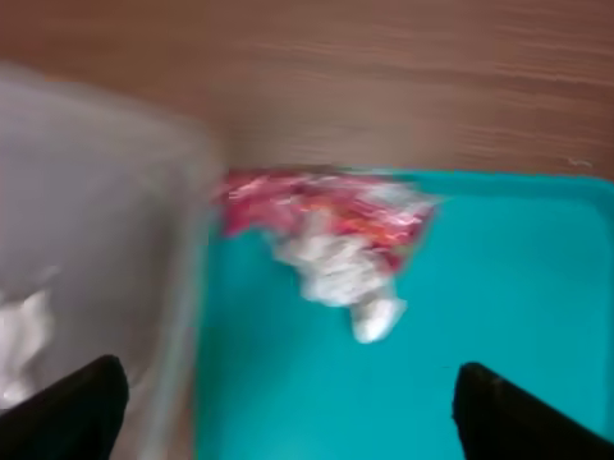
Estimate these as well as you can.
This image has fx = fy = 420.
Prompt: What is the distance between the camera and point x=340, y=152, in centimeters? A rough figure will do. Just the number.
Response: 28

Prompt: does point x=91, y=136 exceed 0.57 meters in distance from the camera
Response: Nope.

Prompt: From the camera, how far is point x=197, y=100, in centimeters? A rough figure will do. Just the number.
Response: 27

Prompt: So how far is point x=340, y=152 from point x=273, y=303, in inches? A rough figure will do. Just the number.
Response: 4

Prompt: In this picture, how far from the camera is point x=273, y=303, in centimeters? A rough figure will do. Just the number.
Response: 27

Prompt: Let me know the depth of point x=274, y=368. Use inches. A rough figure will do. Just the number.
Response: 11

